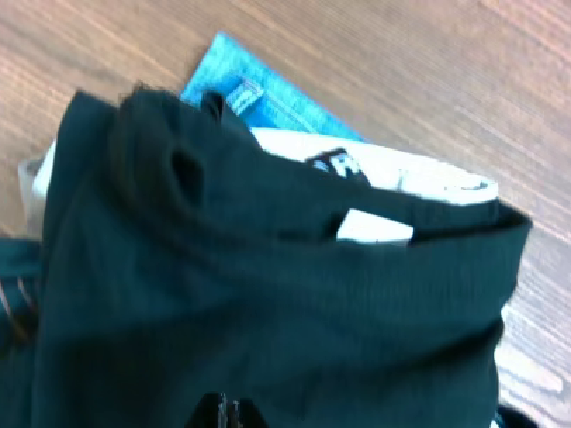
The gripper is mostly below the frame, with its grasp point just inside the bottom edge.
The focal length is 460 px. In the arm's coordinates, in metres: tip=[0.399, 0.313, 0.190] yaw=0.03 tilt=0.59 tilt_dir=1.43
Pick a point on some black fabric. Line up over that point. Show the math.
Black fabric: pixel (208, 296)
Where the gripper would land: (192, 346)
Gap right in the image ≈ 0.004 m
Gap up in the image ≈ 0.029 m
Image right, in the arm's axes = (cos(yaw), sin(yaw)) = (cos(0.03), sin(0.03)) = (1.000, 0.030)
Image up, in the arm's axes = (-sin(yaw), cos(yaw)) = (-0.030, 1.000)
Move = gap right × image right + gap up × image up = 0.004 × (1.000, 0.030) + 0.029 × (-0.030, 1.000) = (0.003, 0.029) m
Goal = tip + move = (0.399, 0.313) + (0.003, 0.029) = (0.402, 0.342) m
Length of the move = √(0.003² + 0.029²) = 0.029 m
Already lined up (within 0.02 m)? 0.029 ≥ 0.02, so no
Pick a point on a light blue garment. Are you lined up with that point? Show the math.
Light blue garment: pixel (267, 103)
Where the gripper would land: (192, 346)
Gap right in the image ≈ 0.040 m
Gap up in the image ≈ 0.146 m
Image right, in the arm's axes = (cos(yaw), sin(yaw)) = (cos(0.03), sin(0.03)) = (1.000, 0.030)
Image up, in the arm's axes = (-sin(yaw), cos(yaw)) = (-0.030, 1.000)
Move = gap right × image right + gap up × image up = 0.040 × (1.000, 0.030) + 0.146 × (-0.030, 1.000) = (0.036, 0.147) m
Goal = tip + move = (0.399, 0.313) + (0.036, 0.147) = (0.435, 0.460) m
Length of the move = √(0.036² + 0.147²) = 0.151 m
Lined up (within 0.02 m)? 0.151 ≥ 0.02, so no
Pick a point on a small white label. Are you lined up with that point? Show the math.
Small white label: pixel (364, 227)
Where the gripper would land: (192, 346)
Gap right in the image ≈ 0.078 m
Gap up in the image ≈ 0.063 m
Image right, in the arm's axes = (cos(yaw), sin(yaw)) = (cos(0.03), sin(0.03)) = (1.000, 0.030)
Image up, in the arm's axes = (-sin(yaw), cos(yaw)) = (-0.030, 1.000)
Move = gap right × image right + gap up × image up = 0.078 × (1.000, 0.030) + 0.063 × (-0.030, 1.000) = (0.076, 0.065) m
Goal = tip + move = (0.399, 0.313) + (0.076, 0.065) = (0.475, 0.378) m
Length of the move = √(0.076² + 0.065²) = 0.100 m
Lined up (within 0.02 m)? 0.100 ≥ 0.02, so no
